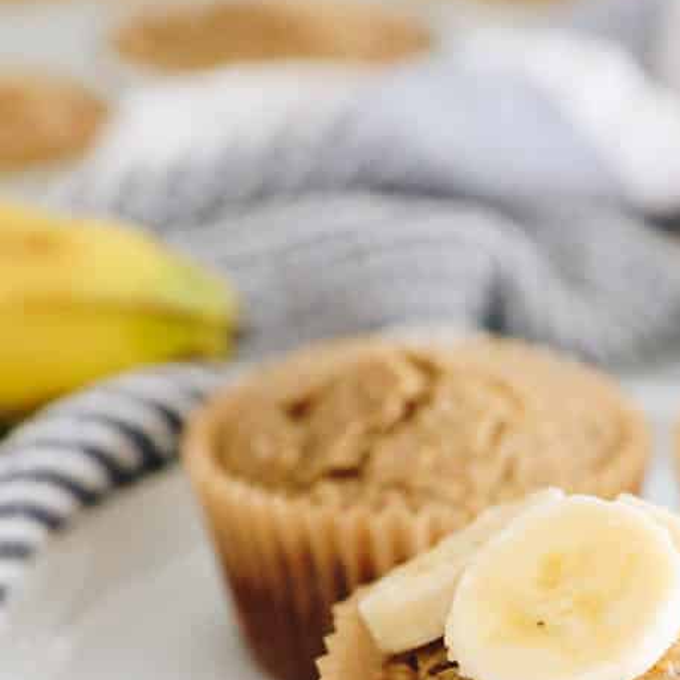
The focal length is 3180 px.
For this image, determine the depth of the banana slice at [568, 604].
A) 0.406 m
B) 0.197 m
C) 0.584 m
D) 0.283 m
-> A
